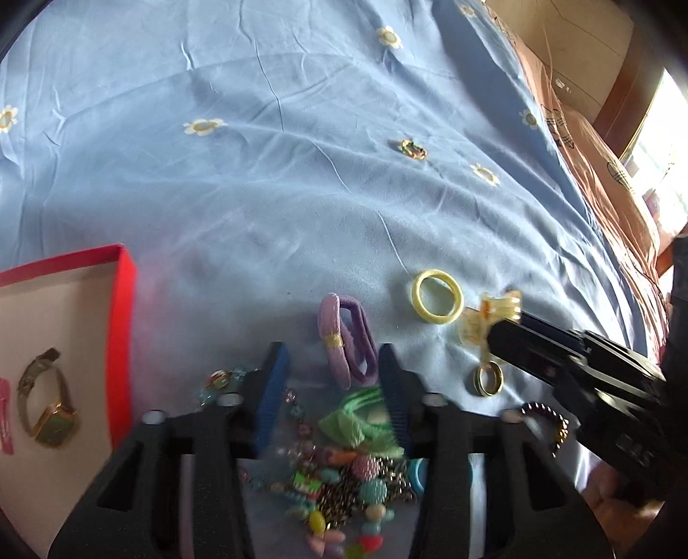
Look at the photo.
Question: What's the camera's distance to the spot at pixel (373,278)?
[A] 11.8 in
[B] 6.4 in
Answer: [B]

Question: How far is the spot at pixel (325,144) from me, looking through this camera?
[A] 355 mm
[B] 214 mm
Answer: [B]

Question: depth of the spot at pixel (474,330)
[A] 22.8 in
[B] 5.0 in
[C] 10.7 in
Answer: [B]

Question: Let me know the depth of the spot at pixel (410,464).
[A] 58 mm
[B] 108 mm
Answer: [B]

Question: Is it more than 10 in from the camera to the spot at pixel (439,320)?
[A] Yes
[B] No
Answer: [B]

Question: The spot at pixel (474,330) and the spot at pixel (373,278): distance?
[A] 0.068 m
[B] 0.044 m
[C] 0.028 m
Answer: [A]

